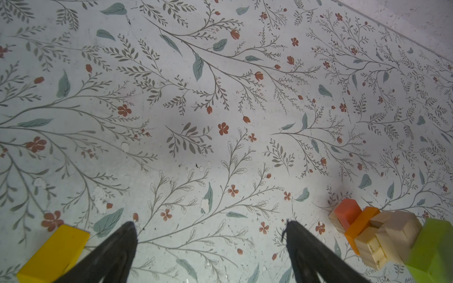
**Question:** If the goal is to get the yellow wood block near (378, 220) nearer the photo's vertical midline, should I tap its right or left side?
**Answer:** Right.

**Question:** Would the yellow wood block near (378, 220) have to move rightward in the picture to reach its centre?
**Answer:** No.

